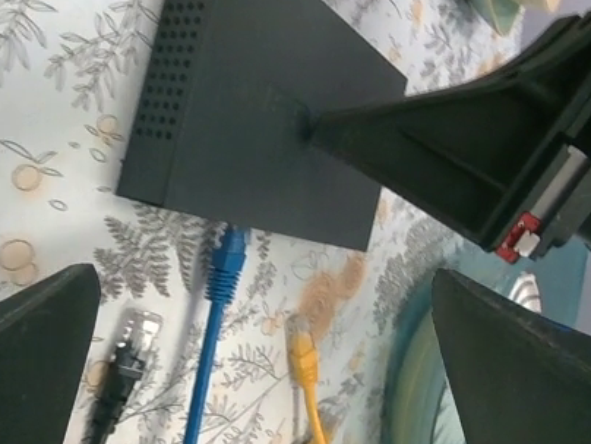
- sensor-to-switch near (266, 75) distance: 0.22 m
- the yellow plug near (305, 361) camera distance: 0.32 m
- the loose black plug near (135, 340) distance from lens: 0.22 m
- the spot at (247, 317) to the spot at (378, 145) depth separation: 0.04 m
- the spot at (195, 257) range from camera: 0.24 m
